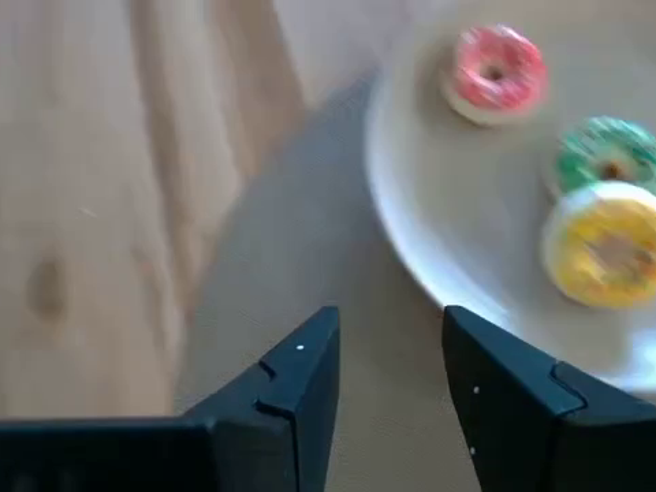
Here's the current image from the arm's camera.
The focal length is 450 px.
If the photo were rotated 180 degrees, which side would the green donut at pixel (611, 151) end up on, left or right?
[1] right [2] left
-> 2
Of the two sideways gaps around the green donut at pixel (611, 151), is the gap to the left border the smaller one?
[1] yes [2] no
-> 2
